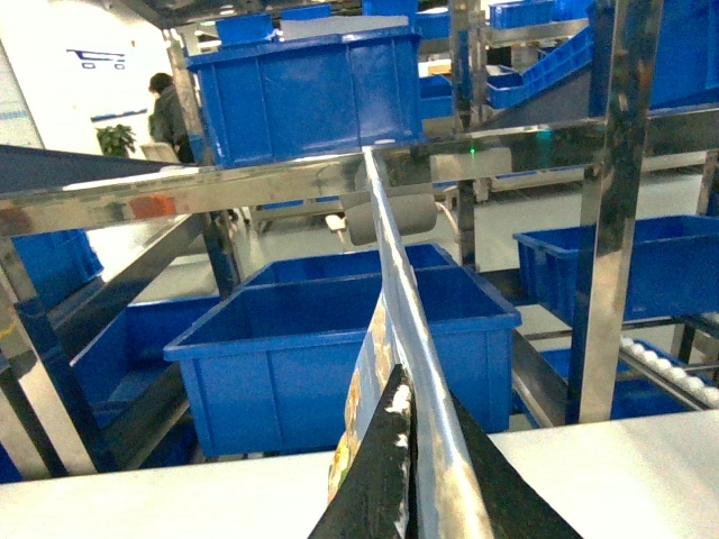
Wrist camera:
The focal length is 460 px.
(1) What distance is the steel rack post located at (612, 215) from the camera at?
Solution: Its depth is about 0.433 meters.
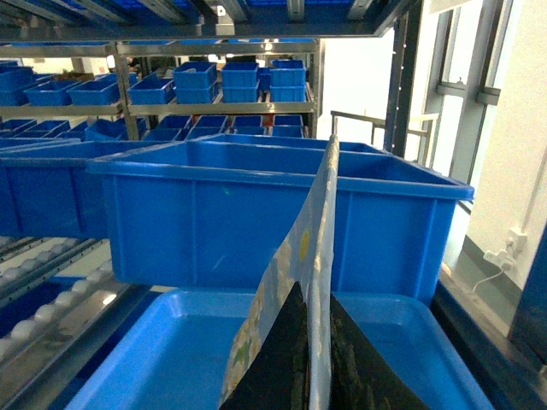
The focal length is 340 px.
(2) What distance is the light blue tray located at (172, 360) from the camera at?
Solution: Its depth is about 0.359 meters.
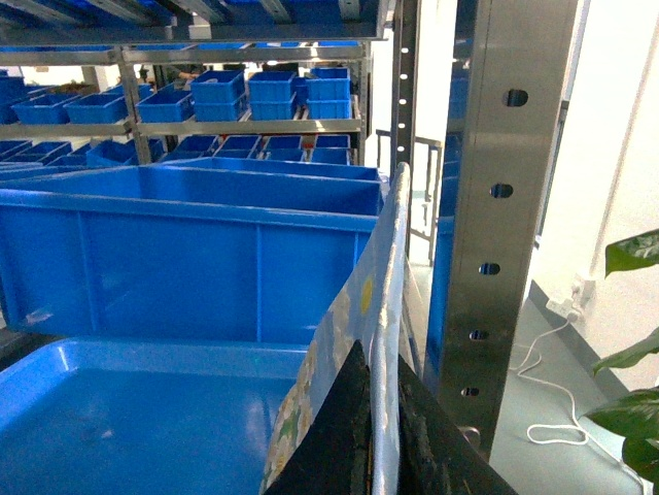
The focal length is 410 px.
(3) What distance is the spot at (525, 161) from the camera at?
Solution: Its depth is about 0.221 meters.
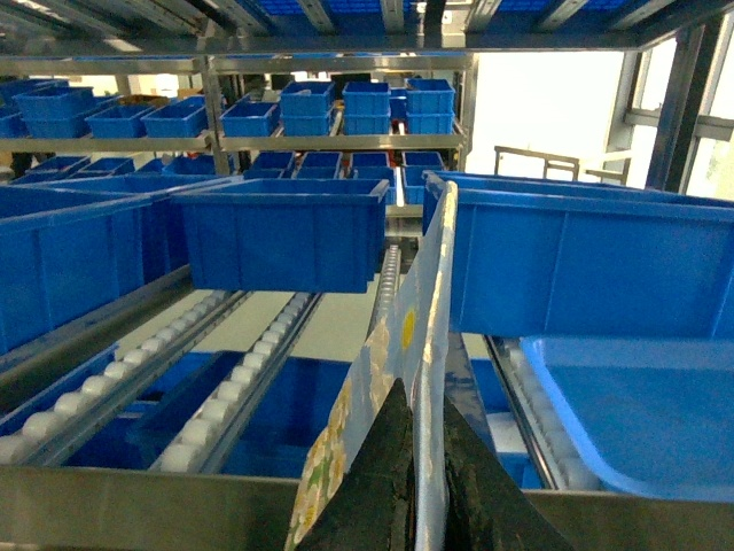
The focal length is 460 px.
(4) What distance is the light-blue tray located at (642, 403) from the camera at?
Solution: Its depth is about 0.447 meters.
